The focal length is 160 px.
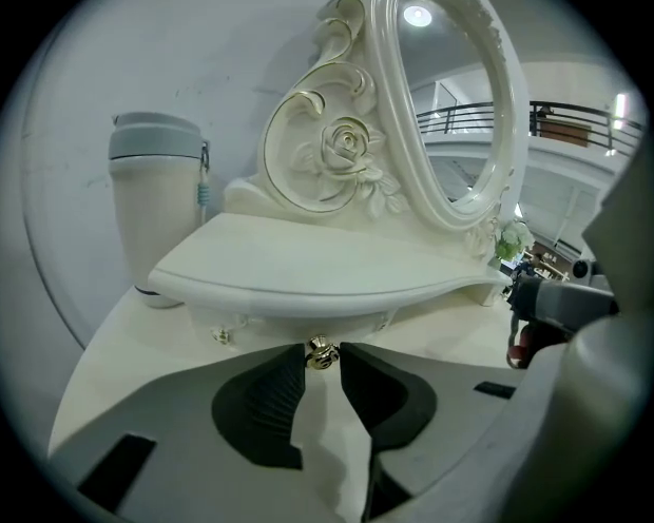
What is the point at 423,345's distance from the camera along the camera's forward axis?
0.179 meters

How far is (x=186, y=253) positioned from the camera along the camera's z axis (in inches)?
2.75

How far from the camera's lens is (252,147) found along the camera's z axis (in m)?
0.135

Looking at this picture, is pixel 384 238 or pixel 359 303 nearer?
pixel 359 303

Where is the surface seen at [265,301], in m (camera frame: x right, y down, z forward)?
(-0.025, 0.016, 0.062)

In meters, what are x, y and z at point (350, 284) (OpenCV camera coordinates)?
(0.013, 0.012, 0.085)

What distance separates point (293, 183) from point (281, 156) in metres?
0.032

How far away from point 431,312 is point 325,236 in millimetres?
240

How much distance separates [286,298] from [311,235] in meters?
0.097

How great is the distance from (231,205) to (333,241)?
118mm

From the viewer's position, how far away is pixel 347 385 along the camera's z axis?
0.303 ft

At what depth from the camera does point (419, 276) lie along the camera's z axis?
0.120 metres

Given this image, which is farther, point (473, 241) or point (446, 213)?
point (473, 241)

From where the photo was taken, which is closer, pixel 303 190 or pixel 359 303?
pixel 359 303

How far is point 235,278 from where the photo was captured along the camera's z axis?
64mm

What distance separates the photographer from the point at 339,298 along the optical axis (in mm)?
74

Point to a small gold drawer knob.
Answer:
[321,352]

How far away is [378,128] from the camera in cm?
15.9
